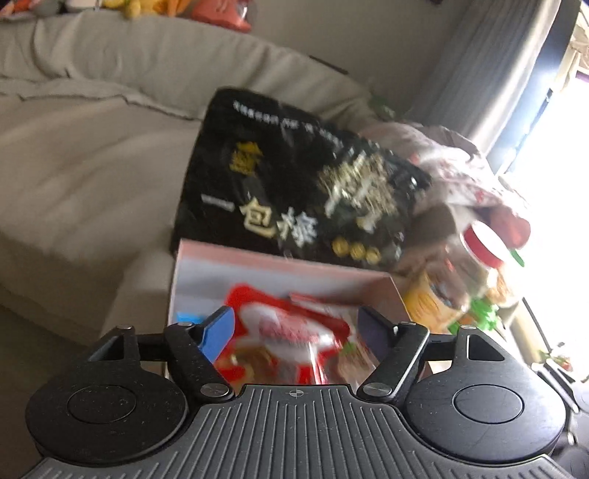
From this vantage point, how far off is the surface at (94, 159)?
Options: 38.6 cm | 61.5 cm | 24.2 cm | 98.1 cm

38.6 cm

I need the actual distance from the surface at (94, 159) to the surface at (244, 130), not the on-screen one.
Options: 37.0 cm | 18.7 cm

37.0 cm

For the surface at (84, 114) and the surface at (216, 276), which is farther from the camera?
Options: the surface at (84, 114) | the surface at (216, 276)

the surface at (84, 114)

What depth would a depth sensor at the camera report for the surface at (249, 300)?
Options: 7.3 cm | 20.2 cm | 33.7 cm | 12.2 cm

20.2 cm

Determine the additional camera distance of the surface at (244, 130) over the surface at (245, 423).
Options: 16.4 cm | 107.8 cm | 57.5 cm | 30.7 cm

16.4 cm

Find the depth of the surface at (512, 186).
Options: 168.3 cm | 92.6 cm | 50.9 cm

168.3 cm

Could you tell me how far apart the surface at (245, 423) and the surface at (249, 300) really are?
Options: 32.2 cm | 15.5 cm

15.5 cm

